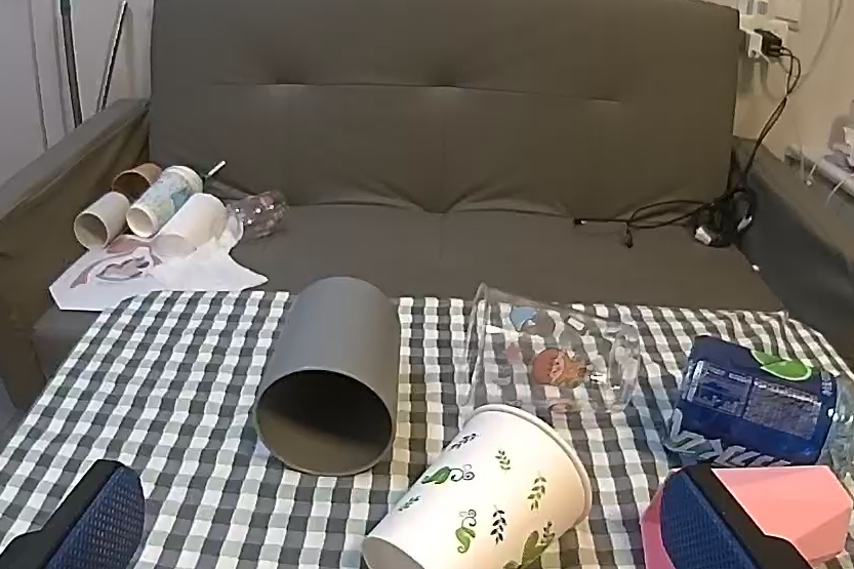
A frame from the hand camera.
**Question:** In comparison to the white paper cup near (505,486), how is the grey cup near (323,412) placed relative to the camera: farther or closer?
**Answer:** Farther

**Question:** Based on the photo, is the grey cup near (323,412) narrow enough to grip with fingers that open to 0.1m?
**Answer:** Yes

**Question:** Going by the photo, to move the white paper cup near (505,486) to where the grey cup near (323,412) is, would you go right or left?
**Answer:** Left

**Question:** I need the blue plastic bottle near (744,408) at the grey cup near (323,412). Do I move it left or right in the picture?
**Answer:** Left

